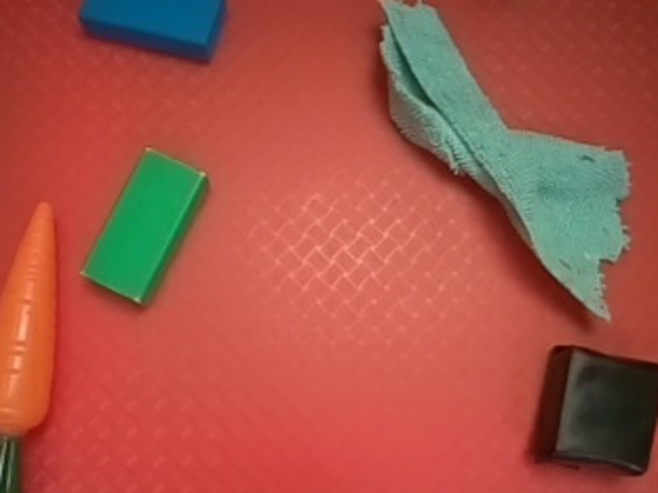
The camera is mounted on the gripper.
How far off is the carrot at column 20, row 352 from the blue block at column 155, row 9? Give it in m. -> 0.169 m.
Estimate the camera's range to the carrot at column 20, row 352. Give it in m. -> 0.284 m.
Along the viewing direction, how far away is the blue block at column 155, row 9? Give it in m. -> 0.332 m.
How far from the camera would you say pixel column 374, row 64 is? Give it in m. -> 0.341 m.
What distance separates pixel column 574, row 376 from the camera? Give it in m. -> 0.294 m.
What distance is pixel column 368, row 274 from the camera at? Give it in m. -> 0.318 m.
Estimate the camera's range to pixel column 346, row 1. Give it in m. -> 0.348 m.
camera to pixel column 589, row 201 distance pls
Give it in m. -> 0.325 m.
